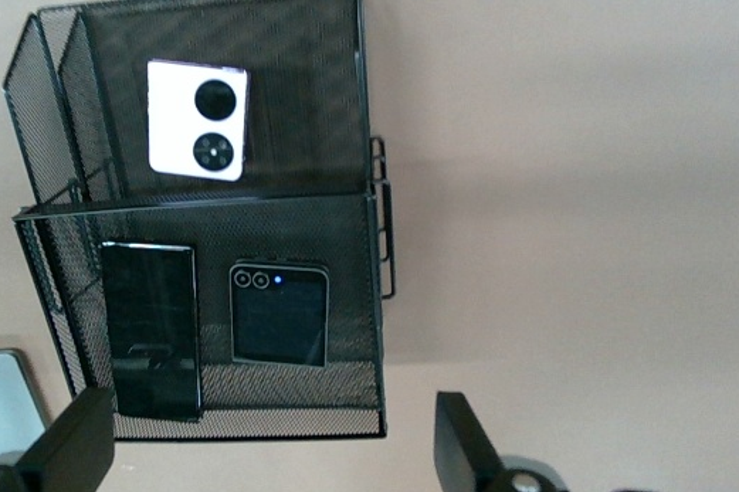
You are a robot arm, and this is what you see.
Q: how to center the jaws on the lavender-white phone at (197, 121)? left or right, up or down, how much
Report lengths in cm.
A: Left: 7.6 cm, up: 9.3 cm
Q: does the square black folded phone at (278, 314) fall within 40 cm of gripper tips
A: Yes
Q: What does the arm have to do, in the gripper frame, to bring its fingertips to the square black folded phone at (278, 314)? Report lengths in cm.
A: Left: 1.4 cm, down: 4.7 cm, forward: 23.3 cm
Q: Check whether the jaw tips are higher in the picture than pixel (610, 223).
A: No
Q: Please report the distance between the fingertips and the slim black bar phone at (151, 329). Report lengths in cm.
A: 28.4 cm
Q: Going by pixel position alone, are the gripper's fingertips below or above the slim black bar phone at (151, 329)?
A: Below
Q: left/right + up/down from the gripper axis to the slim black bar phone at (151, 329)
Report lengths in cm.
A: Left: 11.3 cm, down: 6.5 cm
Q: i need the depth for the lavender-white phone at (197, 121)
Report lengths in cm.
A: 41.7 cm
